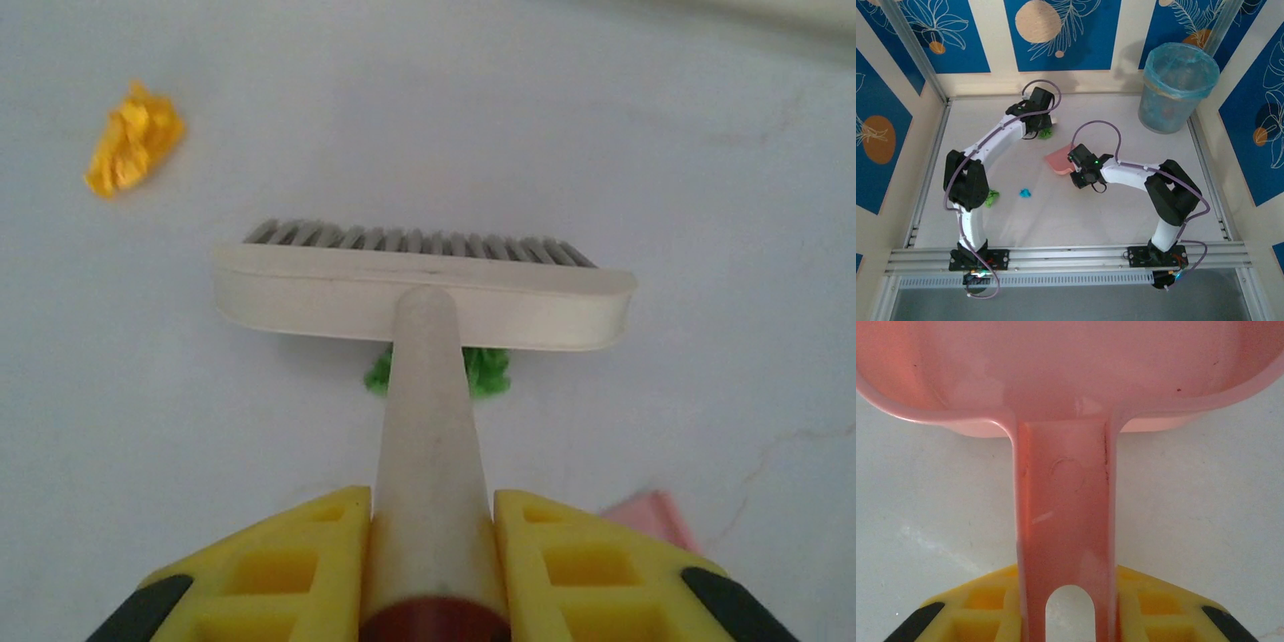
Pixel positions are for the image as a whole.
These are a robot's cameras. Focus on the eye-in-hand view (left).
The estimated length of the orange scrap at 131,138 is 59 mm.
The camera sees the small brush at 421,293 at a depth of 170 mm.
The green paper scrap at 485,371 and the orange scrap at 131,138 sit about 204 mm from each other.
